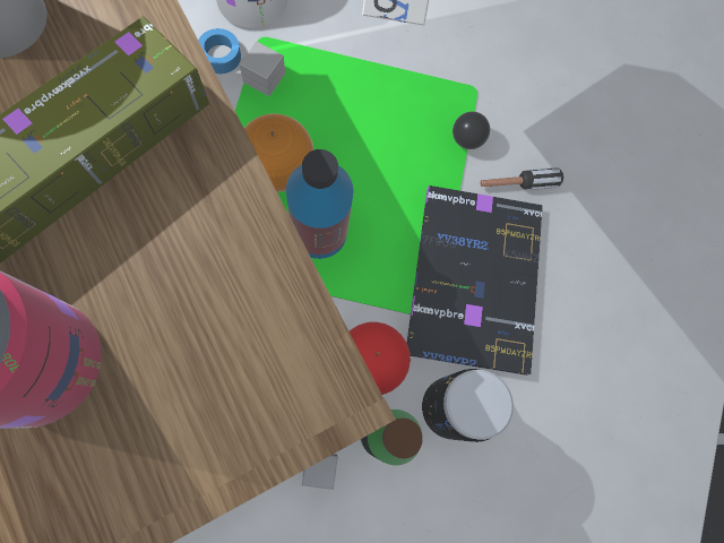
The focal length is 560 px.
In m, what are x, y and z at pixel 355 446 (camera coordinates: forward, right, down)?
(0.565, -0.006, 0.177)

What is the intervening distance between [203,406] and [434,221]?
38.9cm

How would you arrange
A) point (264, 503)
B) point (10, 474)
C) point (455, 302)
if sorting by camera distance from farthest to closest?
point (455, 302), point (264, 503), point (10, 474)

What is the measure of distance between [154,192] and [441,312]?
352 millimetres

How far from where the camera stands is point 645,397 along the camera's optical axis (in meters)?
0.60

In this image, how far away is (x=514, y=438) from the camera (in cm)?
57.9

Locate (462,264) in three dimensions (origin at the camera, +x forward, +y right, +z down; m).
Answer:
(0.612, 0.110, -0.008)

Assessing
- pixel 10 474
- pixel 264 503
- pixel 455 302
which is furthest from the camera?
pixel 455 302

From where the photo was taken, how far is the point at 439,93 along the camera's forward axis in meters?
0.68

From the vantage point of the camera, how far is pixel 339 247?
604mm

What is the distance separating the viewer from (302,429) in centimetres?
29.5

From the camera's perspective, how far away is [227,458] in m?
0.29

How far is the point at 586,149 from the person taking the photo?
0.68 metres

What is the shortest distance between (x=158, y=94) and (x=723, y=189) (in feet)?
2.18

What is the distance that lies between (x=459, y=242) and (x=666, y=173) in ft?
0.92

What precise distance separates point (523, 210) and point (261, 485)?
45.7 centimetres

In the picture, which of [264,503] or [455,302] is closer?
[264,503]

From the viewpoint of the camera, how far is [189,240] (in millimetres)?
317

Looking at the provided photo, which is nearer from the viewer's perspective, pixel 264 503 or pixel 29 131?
pixel 29 131

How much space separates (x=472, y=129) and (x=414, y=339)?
24.3 cm

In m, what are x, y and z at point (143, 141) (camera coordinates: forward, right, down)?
(0.319, -0.125, -0.074)

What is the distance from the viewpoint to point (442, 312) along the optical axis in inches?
23.44

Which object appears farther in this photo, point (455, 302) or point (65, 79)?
point (455, 302)
